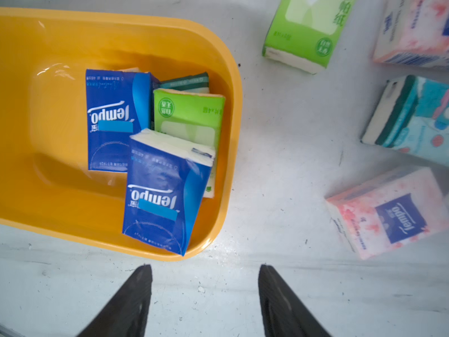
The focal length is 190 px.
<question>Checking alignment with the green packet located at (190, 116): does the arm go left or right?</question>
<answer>left</answer>
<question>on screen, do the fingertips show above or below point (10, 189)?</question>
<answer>below</answer>
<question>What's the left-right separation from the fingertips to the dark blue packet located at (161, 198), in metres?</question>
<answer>left by 0.031</answer>
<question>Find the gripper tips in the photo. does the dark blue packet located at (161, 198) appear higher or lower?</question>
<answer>higher</answer>
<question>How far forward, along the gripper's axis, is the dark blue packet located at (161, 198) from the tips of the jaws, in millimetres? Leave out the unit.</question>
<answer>42</answer>
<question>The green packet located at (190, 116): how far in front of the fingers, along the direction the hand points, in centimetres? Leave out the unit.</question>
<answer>7.4</answer>
